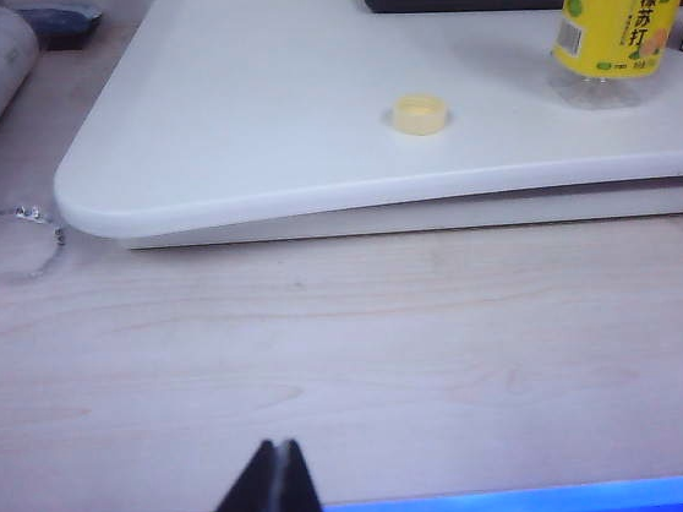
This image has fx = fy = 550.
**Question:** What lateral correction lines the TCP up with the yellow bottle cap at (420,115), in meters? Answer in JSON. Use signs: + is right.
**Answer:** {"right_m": 0.058}

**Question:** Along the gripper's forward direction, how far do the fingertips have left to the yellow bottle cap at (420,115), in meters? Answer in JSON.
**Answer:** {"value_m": 0.270}

